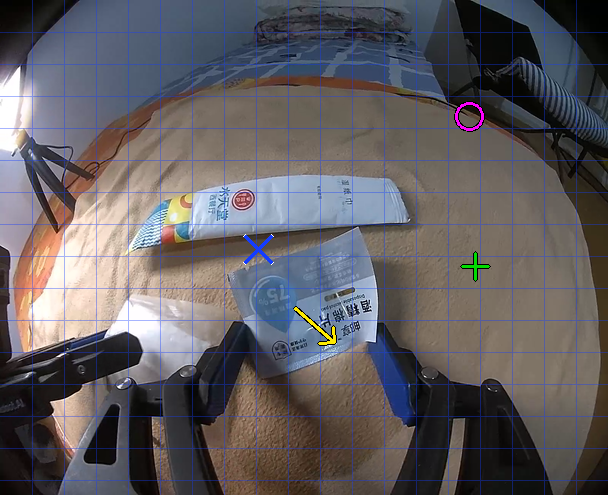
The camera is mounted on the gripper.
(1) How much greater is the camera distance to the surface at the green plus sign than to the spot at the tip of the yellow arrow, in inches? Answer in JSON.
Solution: {"result_in": 0.9}
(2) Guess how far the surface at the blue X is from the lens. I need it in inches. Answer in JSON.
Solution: {"result_in": 6.0}
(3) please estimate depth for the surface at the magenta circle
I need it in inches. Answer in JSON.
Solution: {"result_in": 8.6}
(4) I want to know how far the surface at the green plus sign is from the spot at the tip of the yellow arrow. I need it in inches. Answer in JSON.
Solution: {"result_in": 4.4}
